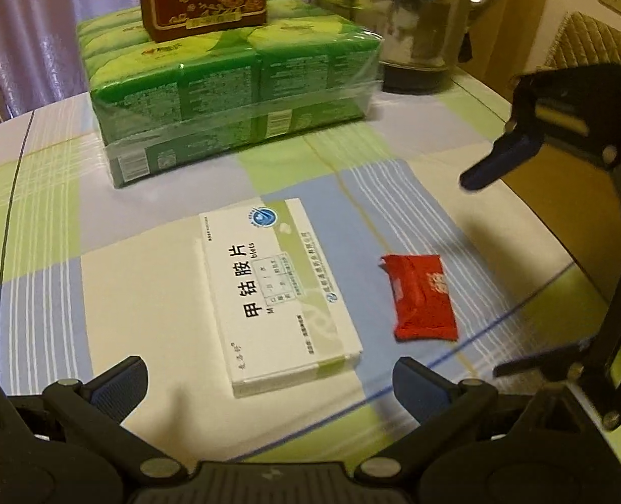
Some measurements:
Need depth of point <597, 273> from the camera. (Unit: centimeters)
From where the picture was taken, point <597, 273> is about 24.8 cm away.
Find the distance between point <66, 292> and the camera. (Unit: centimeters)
The camera is separated from point <66, 292> by 18.1 cm.
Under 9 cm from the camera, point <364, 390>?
No
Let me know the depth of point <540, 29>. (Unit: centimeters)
Looking through the camera, point <540, 29> is about 60.4 cm away.
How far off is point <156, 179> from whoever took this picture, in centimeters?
The z-distance from the camera to point <156, 179> is 24.8 cm.
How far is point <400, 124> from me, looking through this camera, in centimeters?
The estimated depth of point <400, 124> from the camera is 33.7 cm.
